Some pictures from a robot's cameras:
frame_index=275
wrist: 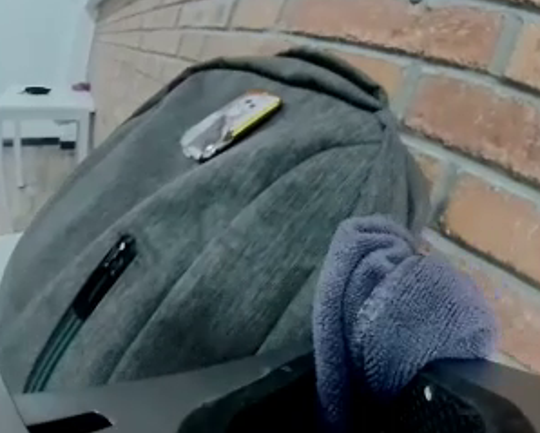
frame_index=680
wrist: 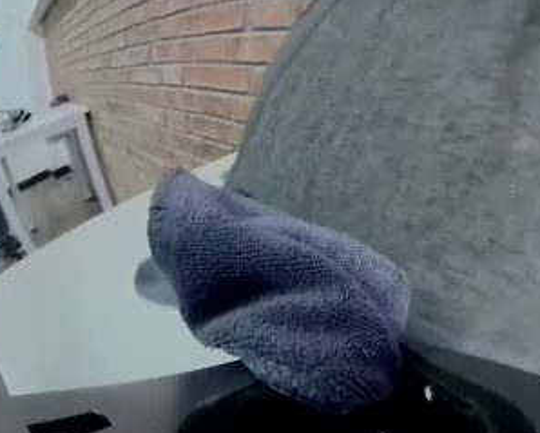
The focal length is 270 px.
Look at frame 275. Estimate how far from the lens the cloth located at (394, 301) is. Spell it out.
Seventy-seven millimetres
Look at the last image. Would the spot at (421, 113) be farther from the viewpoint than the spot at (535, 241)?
Yep
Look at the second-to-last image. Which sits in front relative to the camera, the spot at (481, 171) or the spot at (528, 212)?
The spot at (528, 212)
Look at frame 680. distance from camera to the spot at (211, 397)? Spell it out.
Sixty-seven millimetres
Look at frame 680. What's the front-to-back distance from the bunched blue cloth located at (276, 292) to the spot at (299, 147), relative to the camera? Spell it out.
Forty-seven millimetres
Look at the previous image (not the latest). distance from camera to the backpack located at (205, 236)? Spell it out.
One hundred eighteen millimetres
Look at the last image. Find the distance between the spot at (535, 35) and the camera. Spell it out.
Seventy-three millimetres
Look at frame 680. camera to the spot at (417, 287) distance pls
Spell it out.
Ninety-nine millimetres
